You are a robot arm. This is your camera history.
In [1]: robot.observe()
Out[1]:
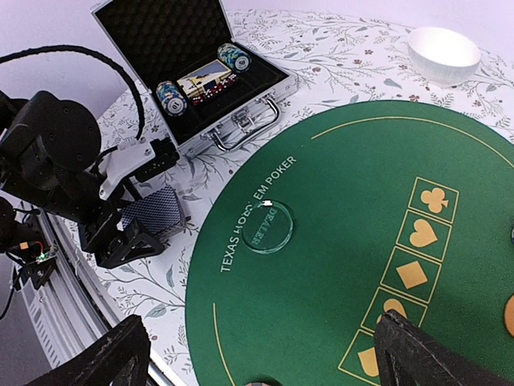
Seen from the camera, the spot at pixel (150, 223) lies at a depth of 32.1 centimetres.
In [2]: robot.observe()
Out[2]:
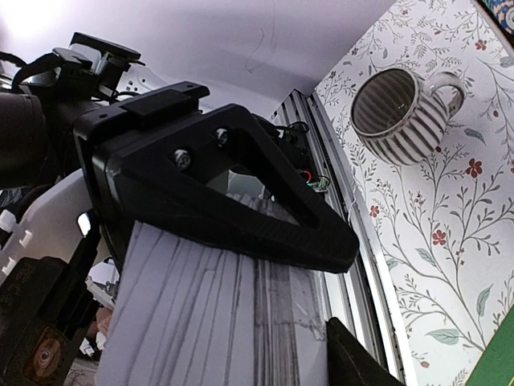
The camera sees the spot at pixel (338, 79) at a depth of 45.5 centimetres.
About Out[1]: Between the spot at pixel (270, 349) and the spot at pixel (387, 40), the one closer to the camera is the spot at pixel (270, 349).
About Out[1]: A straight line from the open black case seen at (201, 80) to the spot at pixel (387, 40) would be 36.0 centimetres long.
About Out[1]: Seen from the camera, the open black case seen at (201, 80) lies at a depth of 45.3 centimetres.
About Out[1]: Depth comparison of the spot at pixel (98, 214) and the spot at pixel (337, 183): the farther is the spot at pixel (337, 183).
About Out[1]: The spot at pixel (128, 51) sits 39.9 centimetres from the camera.
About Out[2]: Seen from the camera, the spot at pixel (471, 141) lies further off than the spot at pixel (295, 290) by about 13.7 centimetres.
